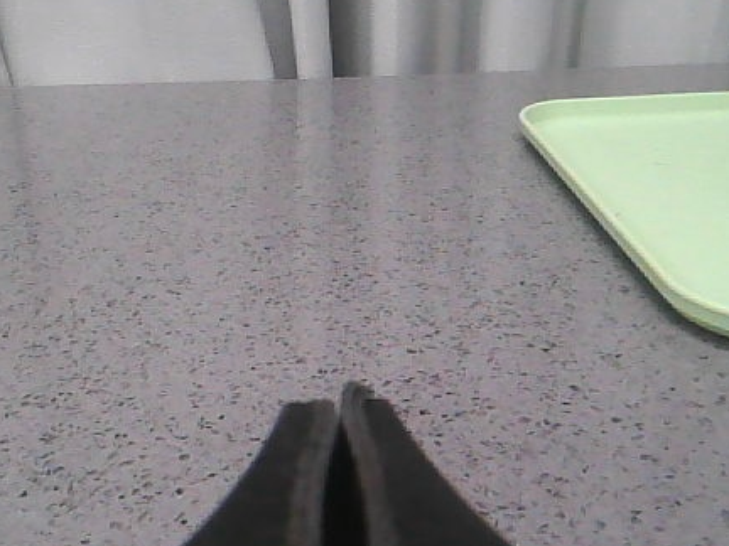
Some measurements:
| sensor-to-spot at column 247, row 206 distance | 398 mm |
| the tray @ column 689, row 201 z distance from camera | 389 mm |
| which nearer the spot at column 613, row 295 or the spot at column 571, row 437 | the spot at column 571, row 437 |
